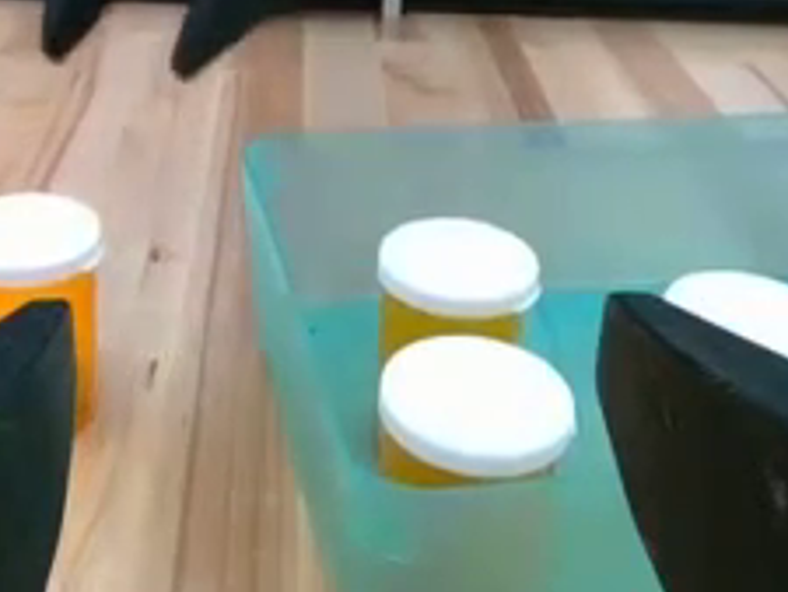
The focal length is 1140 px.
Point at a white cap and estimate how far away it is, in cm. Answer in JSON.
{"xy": [474, 401], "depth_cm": 27.0}
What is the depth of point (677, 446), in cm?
8.9
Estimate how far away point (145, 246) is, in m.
0.470
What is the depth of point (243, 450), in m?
0.358
